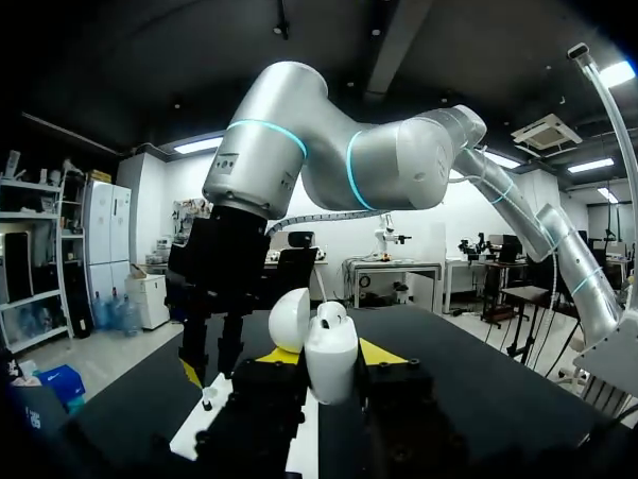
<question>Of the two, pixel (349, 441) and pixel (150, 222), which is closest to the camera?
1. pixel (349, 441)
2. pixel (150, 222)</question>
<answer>1</answer>
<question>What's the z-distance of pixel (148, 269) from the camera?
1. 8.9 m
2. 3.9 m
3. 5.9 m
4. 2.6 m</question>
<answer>4</answer>
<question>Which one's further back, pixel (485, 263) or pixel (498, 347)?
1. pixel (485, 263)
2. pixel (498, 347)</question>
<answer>1</answer>
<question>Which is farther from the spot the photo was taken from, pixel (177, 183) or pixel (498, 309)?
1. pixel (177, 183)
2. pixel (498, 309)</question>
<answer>1</answer>
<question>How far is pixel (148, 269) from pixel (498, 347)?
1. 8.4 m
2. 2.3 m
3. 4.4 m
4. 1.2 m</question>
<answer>3</answer>
